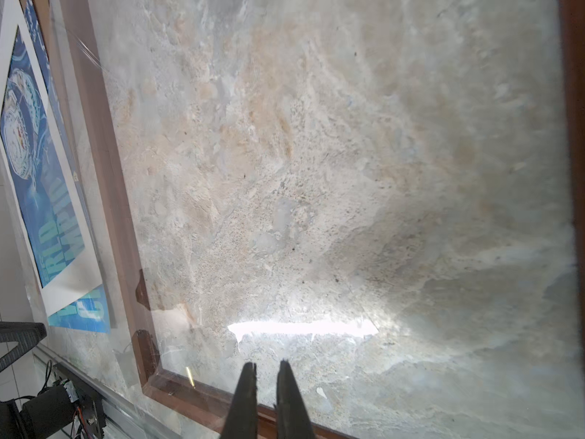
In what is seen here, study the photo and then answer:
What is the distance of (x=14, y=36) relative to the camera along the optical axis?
0.336 meters

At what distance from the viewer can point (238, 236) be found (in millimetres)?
171

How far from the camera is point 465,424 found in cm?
11.4

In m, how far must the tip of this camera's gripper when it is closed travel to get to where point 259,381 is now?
0.103

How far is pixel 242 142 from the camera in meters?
0.161

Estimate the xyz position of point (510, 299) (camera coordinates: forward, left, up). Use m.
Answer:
(0.103, -0.086, -0.030)

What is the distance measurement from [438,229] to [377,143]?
0.046 m

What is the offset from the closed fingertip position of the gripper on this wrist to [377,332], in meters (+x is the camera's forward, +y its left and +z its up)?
(0.040, -0.053, 0.001)

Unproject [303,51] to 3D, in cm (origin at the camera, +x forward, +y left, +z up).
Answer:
(13.5, -0.5, 8.2)

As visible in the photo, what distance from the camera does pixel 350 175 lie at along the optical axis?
0.425 feet

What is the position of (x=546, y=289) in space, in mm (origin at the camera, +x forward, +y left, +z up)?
(99, -94, -25)

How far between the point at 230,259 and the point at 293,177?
0.076 meters

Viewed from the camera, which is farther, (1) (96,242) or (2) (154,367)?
(1) (96,242)

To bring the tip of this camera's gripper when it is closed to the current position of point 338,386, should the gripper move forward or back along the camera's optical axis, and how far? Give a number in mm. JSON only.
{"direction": "forward", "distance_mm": 54}

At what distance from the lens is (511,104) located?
0.099m

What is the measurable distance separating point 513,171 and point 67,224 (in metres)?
0.464

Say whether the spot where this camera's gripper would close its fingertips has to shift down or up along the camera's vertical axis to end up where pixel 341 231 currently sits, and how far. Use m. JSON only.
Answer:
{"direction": "up", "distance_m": 0.050}

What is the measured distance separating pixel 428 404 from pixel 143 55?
29.7 centimetres

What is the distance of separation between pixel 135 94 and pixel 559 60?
0.262m

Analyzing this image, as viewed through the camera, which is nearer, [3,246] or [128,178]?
[128,178]

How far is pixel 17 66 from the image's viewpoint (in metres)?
0.346

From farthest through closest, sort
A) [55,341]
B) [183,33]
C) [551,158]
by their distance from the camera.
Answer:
[55,341], [183,33], [551,158]

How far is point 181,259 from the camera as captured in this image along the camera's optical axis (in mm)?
206

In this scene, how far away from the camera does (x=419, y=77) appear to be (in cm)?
11.2

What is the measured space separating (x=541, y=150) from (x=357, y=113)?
68 mm

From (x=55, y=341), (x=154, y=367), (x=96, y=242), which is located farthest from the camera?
(x=55, y=341)

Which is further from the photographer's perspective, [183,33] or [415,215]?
[183,33]
